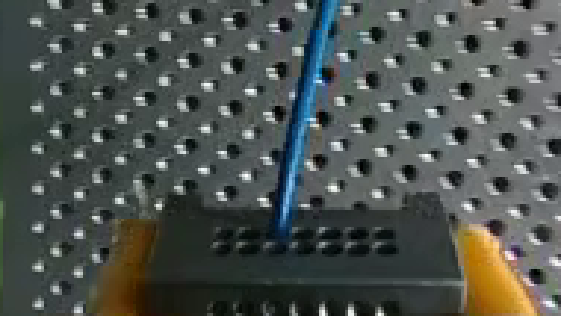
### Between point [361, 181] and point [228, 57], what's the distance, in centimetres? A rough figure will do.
8 centimeters

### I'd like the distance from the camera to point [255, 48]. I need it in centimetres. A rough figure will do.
39 centimeters

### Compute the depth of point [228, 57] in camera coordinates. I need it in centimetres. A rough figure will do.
39 centimeters

